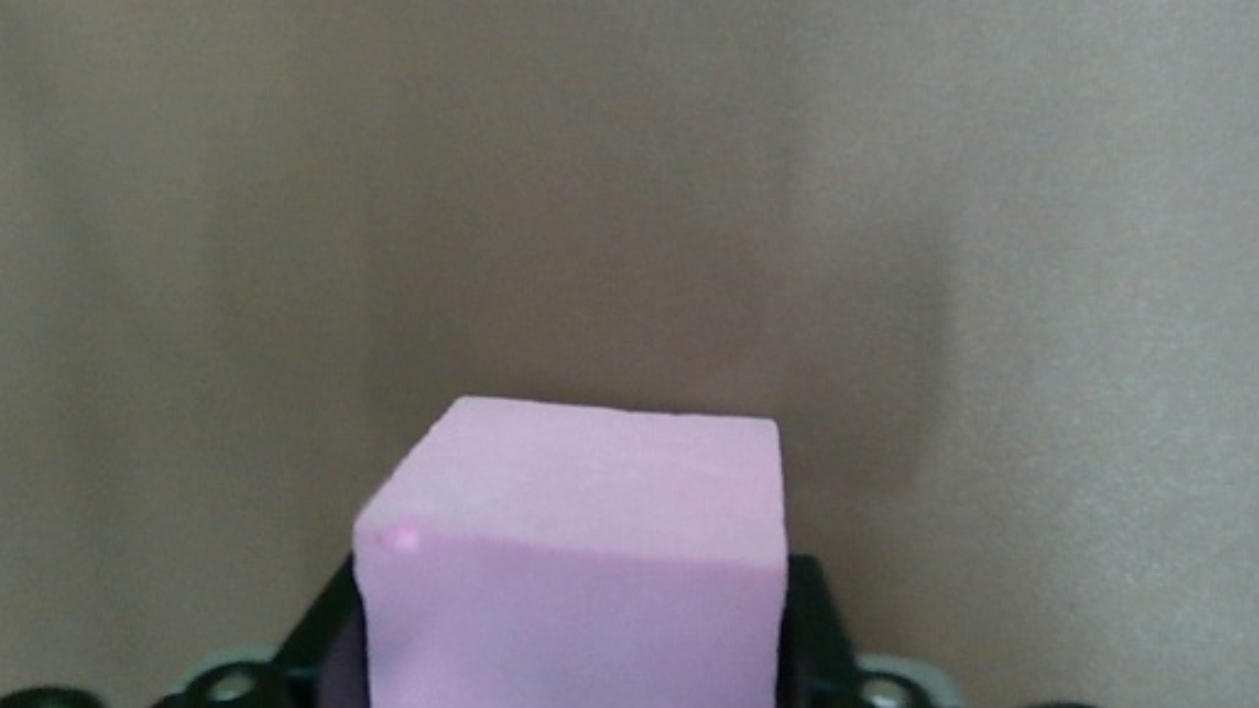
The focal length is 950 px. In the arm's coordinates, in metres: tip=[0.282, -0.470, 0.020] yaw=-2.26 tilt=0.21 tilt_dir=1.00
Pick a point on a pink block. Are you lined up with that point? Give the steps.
Pink block: pixel (576, 618)
Going straight down, the gripper lands at: (584, 629)
Gap right in the image ≈ 0.009 m
Gap up in the image ≈ 0.020 m
Image right, in the arm's axes = (cos(yaw), sin(yaw)) = (cos(-2.26), sin(-2.26)) = (-0.636, -0.772)
Image up, in the arm's axes = (-sin(yaw), cos(yaw)) = (0.772, -0.636)
Move = gap right * image right + gap up * image up = 0.009 * (-0.636, -0.772) + 0.020 * (0.772, -0.636) = (0.010, -0.020) m
Target = tip + move = (0.282, -0.470) + (0.010, -0.020) = (0.292, -0.490) m
Distance to move = sqrt(0.010^2 + (-0.020)^2) = 0.022 m
Lined up (within 0.02 m)? 0.022 >= 0.02, so no
